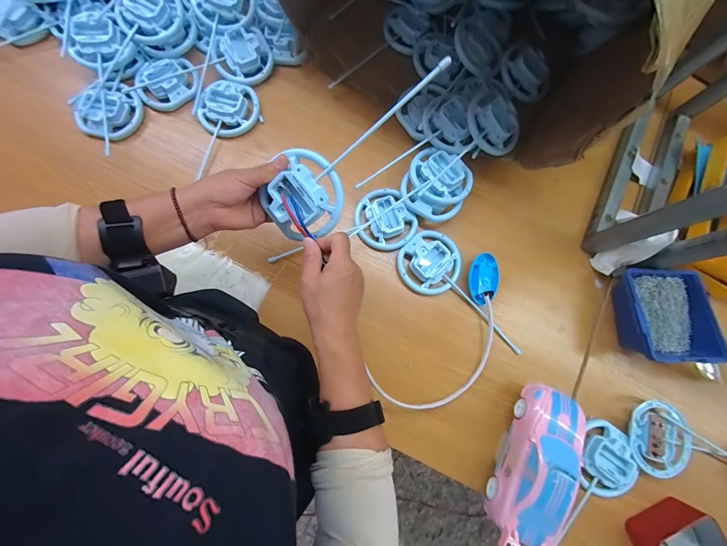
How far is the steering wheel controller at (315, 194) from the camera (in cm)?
33.4
